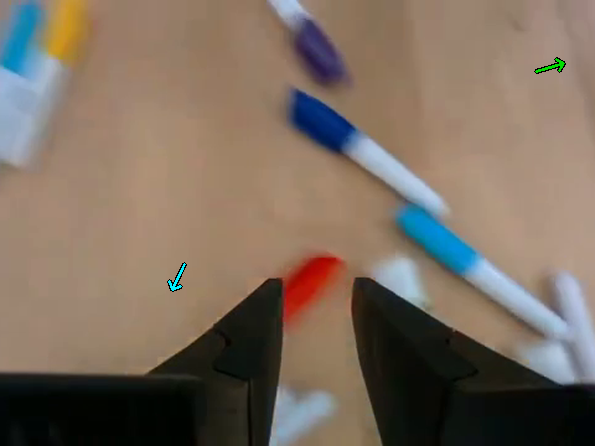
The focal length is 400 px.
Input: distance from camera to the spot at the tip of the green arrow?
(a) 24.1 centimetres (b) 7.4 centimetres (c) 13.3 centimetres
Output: (a)
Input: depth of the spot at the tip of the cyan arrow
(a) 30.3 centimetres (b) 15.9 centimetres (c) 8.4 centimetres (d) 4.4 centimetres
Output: (b)
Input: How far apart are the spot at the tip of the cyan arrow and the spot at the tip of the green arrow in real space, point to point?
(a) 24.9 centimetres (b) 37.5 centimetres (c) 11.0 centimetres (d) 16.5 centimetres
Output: (a)
